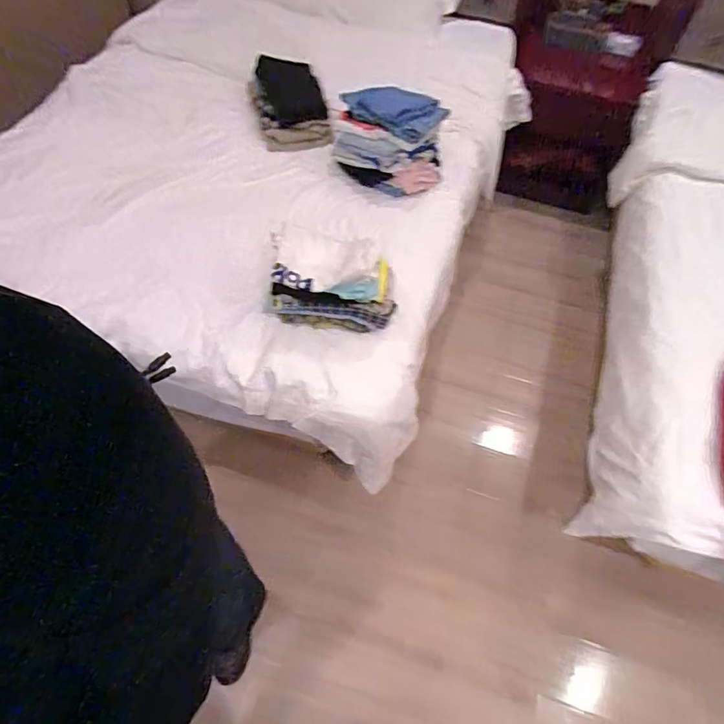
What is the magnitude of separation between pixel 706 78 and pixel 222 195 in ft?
5.97

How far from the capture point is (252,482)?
4.344 feet

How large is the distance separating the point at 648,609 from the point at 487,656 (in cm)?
44.4

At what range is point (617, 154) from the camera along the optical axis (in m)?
1.94

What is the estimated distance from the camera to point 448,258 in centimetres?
131.0

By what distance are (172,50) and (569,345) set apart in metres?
1.67

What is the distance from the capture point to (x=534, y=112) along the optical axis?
6.098 feet

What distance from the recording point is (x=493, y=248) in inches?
73.81

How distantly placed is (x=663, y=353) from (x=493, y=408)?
1.793 ft

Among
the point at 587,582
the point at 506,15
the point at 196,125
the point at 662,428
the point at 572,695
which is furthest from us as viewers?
the point at 506,15

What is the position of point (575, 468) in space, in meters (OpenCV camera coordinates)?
(0.658, 0.328, 1.476)

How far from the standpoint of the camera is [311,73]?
1.51 metres

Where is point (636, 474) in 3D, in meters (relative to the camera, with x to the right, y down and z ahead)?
(0.573, 0.235, 1.000)

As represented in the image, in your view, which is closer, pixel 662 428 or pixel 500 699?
pixel 662 428

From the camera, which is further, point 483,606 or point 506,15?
point 506,15

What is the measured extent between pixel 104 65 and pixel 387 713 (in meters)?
2.00

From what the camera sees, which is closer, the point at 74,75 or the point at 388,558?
the point at 388,558

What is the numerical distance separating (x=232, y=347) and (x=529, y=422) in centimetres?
102.0

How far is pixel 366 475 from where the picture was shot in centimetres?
108.8

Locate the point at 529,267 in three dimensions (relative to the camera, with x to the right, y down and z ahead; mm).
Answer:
(662, -372, 1897)

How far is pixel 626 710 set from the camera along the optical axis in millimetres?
1135

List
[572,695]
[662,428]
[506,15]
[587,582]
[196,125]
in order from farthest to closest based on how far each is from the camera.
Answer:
[506,15] > [196,125] > [587,582] > [572,695] > [662,428]

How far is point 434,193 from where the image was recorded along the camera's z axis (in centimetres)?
134.7
